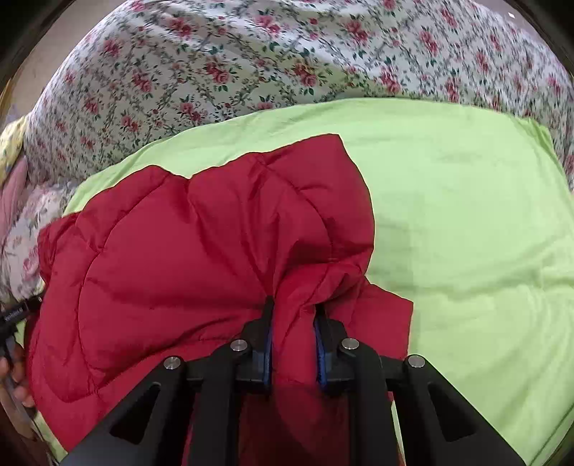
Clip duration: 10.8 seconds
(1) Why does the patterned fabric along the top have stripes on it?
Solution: The fabric along the top doesn't have stripes; it has a floral pattern.
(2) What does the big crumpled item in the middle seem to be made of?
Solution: Soft fabric
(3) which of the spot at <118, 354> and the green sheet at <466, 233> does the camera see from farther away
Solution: The green sheet at <466, 233> is the farther one.
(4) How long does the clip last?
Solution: The clip lasts 10.8 seconds.
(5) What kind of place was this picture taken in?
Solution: It looks like a bed or similar soft surface, covered with plain and floral fabric.
